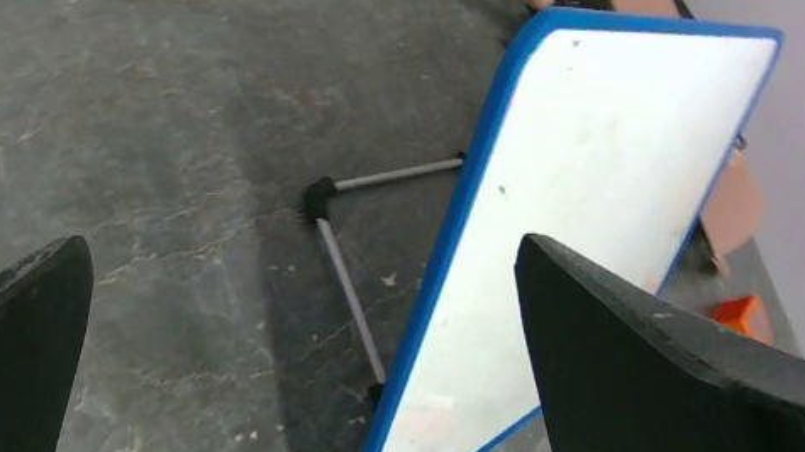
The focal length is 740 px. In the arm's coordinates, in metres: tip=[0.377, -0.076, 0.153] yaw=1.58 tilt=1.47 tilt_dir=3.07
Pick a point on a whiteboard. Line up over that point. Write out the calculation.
Whiteboard: pixel (622, 93)
Where the gripper would land: (45, 401)
Offset right in the image: about 0.136 m
Offset up in the image: about 0.099 m
Image right, in the arm's axes = (cos(yaw), sin(yaw)) = (cos(1.58), sin(1.58)) = (-0.009, 1.000)
Image up, in the arm's axes = (-sin(yaw), cos(yaw)) = (-1.000, -0.009)
Move = offset right * image right + offset up * image up = 0.136 * (-0.009, 1.000) + 0.099 * (-1.000, -0.009) = (-0.100, 0.135) m
Goal = tip + move = (0.377, -0.076) + (-0.100, 0.135) = (0.277, 0.059) m
Distance to move = sqrt((-0.100)^2 + 0.135^2) = 0.168 m
Lined up to begin with (within 0.02 m)? 0.168 >= 0.02, so no
